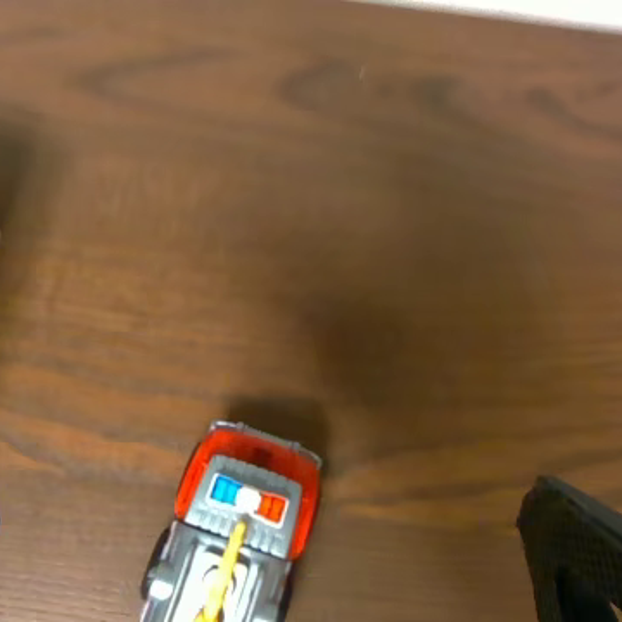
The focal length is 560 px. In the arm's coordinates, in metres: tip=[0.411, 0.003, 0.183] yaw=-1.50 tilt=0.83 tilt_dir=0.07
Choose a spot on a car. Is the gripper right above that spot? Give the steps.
Car: pixel (251, 474)
Going straight down, the gripper lands at: (250, 532)
Offset right in the image ~ 0.000 m
Offset up in the image ~ 0.021 m
Image right, in the arm's axes = (cos(yaw), sin(yaw)) = (cos(-1.50), sin(-1.50)) = (0.071, -0.997)
Image up, in the arm's axes = (-sin(yaw), cos(yaw)) = (0.997, 0.071)
Move = offset right * image right + offset up * image up = 0.000 * (0.071, -0.997) + 0.021 * (0.997, 0.071) = (0.021, 0.001) m
Target = tip + move = (0.411, 0.003) + (0.021, 0.001) = (0.432, 0.004) m
Length of the move = sqrt(0.021**2 + 0.001**2) = 0.021 m
Lined up (within 0.02 m)? 0.021 >= 0.02, so no
